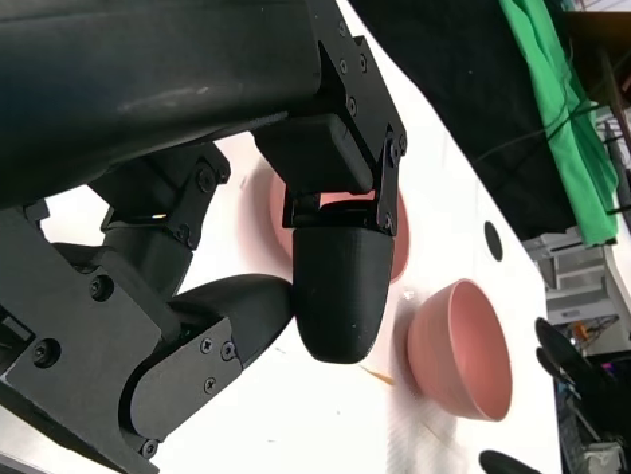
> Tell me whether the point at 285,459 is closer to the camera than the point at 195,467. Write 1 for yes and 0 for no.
0
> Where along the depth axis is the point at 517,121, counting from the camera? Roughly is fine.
approximately 91 centimetres
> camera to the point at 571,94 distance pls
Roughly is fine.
approximately 99 centimetres
